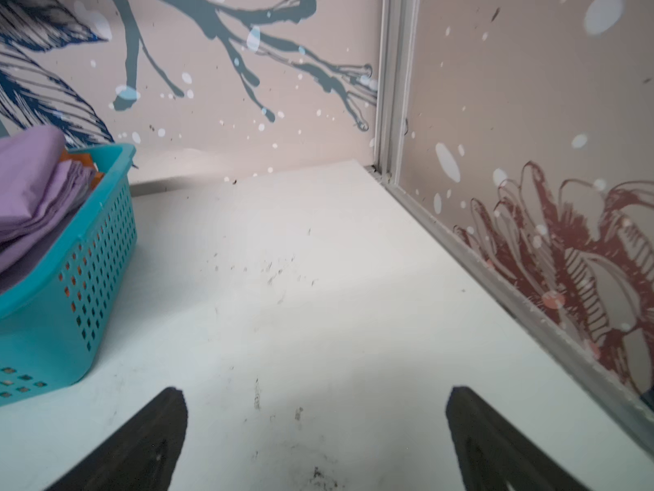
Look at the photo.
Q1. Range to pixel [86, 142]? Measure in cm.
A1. 40.9 cm

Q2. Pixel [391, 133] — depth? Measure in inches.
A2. 19.9 in

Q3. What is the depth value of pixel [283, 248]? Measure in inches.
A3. 12.9 in

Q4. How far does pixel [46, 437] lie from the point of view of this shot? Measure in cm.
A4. 17.2 cm

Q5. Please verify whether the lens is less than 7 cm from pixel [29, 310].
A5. Nope

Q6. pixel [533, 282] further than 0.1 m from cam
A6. Yep

